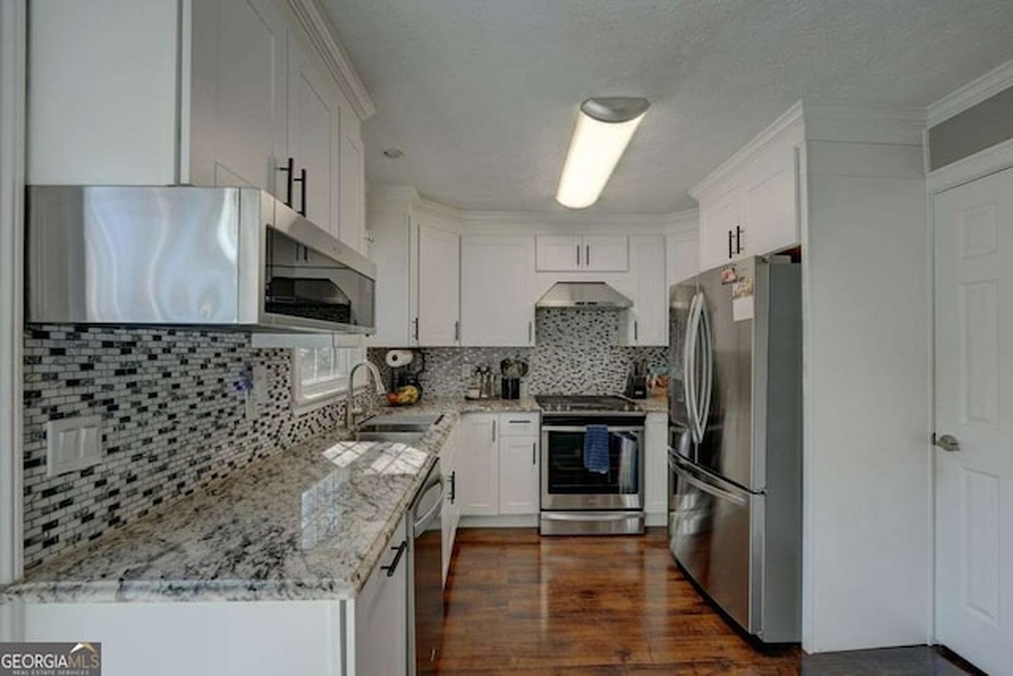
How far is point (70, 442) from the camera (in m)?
0.964
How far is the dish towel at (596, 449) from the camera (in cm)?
319.8
